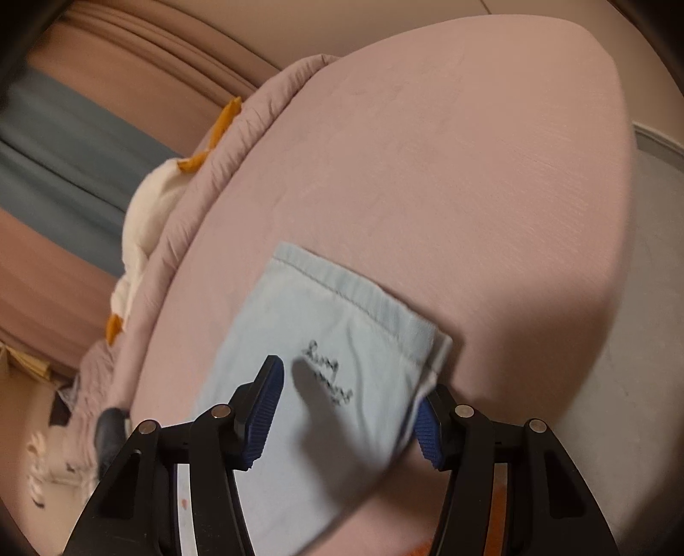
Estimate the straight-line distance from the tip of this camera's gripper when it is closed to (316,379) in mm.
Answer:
23

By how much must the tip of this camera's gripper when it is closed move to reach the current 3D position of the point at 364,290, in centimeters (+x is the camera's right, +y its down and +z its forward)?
(1.2, -4.0, 1.5)

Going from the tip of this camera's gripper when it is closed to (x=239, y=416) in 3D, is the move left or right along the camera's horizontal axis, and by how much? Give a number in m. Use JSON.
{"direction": "left", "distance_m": 0.034}

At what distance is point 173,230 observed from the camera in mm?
571

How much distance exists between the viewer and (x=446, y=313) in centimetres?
11.8

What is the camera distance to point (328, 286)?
164 mm

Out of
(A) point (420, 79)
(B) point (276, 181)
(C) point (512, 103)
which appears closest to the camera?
(C) point (512, 103)

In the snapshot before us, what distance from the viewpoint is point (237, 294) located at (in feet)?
0.878

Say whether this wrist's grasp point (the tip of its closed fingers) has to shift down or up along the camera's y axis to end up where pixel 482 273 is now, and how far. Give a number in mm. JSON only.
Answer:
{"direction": "up", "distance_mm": 48}

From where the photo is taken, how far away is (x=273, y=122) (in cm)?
56.8

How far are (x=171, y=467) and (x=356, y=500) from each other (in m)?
0.089

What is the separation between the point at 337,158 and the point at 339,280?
150mm

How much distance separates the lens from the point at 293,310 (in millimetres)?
179

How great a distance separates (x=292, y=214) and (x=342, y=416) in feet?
0.646

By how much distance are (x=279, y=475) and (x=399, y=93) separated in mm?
356

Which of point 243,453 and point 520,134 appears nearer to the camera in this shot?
point 243,453

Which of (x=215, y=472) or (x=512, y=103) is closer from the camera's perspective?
(x=215, y=472)

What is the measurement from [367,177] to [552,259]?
15.0cm

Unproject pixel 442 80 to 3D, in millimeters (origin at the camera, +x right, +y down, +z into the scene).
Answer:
(101, -215, 182)

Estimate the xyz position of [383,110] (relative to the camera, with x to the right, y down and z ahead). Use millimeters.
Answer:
(45, -193, 223)

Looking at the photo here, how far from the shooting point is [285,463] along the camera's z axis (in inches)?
5.35

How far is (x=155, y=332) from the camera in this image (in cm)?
55.6

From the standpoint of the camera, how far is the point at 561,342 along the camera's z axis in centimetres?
7.9

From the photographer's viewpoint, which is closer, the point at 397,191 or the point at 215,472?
the point at 215,472

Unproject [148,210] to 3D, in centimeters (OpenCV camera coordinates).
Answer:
(-60.0, -27.0, 63.7)

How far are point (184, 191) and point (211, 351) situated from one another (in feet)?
2.187

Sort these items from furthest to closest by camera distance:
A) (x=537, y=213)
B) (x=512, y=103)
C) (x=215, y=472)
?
(x=512, y=103), (x=537, y=213), (x=215, y=472)
